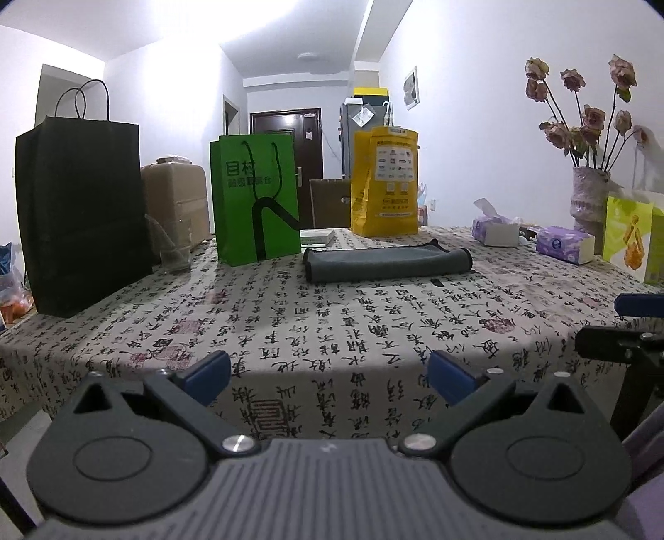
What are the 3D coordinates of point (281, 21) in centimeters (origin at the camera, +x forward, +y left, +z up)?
(249.2, 54.1, 277.8)

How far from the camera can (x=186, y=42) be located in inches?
92.63

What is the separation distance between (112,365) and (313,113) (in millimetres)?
5141

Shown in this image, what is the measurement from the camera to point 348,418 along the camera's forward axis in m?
0.280

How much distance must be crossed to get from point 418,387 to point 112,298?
1.630ft

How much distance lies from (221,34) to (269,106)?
6.496ft

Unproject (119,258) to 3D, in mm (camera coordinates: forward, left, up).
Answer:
(488, 400, 36)

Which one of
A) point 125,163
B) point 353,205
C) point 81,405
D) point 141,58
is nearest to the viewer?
point 81,405

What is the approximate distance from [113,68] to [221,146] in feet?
11.712

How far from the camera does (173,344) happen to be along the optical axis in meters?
0.310

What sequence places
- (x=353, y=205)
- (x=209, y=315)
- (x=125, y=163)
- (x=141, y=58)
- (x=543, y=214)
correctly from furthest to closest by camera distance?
(x=141, y=58) > (x=543, y=214) > (x=353, y=205) > (x=125, y=163) > (x=209, y=315)

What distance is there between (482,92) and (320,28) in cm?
253.9

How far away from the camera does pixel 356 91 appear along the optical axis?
3.205 meters

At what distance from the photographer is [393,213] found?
0.849m

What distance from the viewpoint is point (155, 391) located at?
0.076 m

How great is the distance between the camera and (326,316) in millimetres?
380

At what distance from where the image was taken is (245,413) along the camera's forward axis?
27.2cm

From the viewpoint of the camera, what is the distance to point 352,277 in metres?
0.498

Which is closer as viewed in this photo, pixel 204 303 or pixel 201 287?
pixel 204 303

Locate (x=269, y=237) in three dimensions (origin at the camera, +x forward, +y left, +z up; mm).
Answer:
(654, 131, 85)

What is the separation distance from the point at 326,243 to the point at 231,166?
305 millimetres

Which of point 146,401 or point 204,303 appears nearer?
point 146,401
